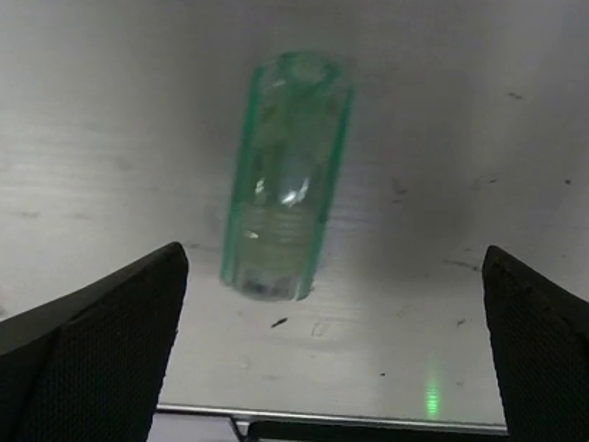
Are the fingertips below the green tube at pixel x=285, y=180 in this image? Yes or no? yes
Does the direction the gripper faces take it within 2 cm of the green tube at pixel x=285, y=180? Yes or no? no
